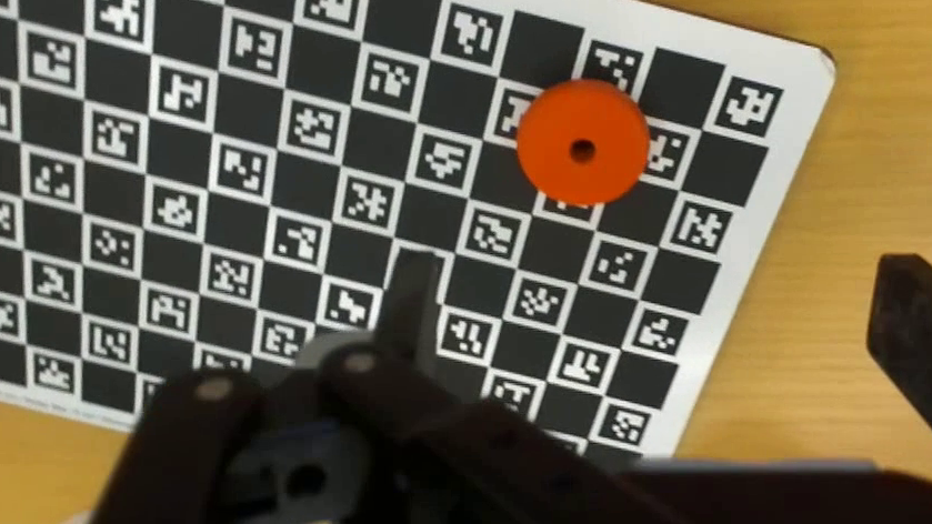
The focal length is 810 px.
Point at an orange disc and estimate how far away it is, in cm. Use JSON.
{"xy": [581, 138], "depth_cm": 22.6}
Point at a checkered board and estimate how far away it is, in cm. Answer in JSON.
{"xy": [171, 90], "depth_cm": 24.4}
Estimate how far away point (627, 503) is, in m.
0.079
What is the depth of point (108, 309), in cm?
28.1
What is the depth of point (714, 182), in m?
0.239
